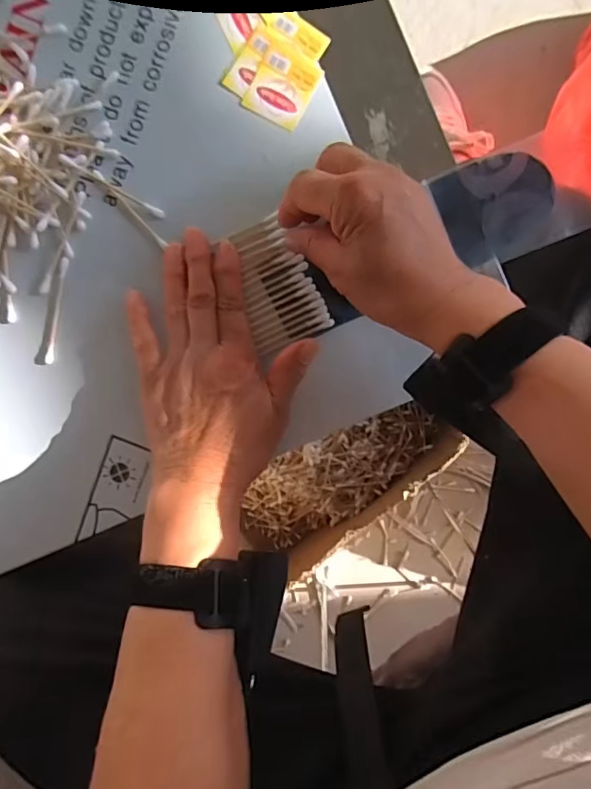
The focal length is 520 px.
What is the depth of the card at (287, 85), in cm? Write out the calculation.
Edge pixels: (298, 50), (262, 117)
Physical size ≈ 5.0 cm
Apparent size = sqrt((298 - 262)^2 + (117 - 50)^2) = 76 px
Distance from the camera = focal length * physical size / apparent size = 520 * 5.0 / 76 = 34.2 cm
